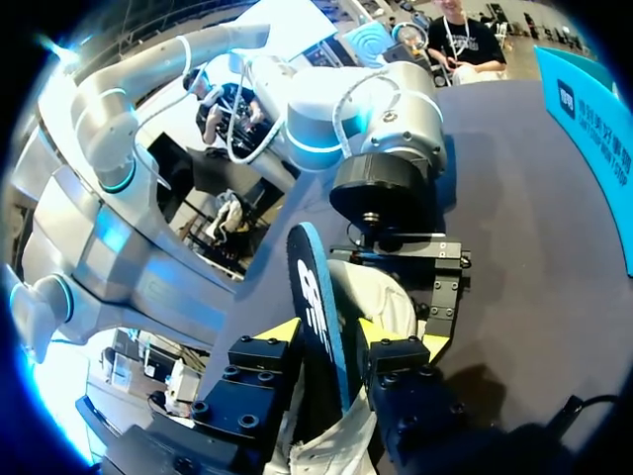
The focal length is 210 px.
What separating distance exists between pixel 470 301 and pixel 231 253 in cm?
230.8

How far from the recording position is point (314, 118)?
0.218 m

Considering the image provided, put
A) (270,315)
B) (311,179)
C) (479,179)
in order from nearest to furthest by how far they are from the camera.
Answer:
(479,179) → (270,315) → (311,179)

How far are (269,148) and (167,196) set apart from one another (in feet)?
5.019

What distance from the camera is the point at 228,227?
1838 mm

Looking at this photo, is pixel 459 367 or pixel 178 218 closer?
pixel 459 367

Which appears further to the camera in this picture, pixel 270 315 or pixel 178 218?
pixel 178 218

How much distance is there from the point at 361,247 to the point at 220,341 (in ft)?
1.159

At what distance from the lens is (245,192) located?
2379mm

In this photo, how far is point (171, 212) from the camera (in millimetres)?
1935

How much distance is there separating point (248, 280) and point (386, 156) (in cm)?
37.1

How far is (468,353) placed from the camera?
13.3 cm

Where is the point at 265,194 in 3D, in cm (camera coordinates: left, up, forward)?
(85.1, 64.7, 260.4)

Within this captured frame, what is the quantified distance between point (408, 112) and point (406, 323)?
0.642 ft

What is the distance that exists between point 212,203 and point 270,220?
2.743 ft

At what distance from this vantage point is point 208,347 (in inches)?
25.30

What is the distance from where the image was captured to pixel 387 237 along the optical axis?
0.171m

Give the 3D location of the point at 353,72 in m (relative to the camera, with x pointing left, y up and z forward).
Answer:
(-0.030, 0.219, 0.199)

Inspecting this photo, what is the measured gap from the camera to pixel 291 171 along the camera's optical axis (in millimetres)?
1758

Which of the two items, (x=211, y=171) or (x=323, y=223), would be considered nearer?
(x=323, y=223)

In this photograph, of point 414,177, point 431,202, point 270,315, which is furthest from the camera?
point 270,315

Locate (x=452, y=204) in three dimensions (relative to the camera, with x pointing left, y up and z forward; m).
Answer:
(-0.154, 0.049, 0.227)

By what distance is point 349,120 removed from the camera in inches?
9.13
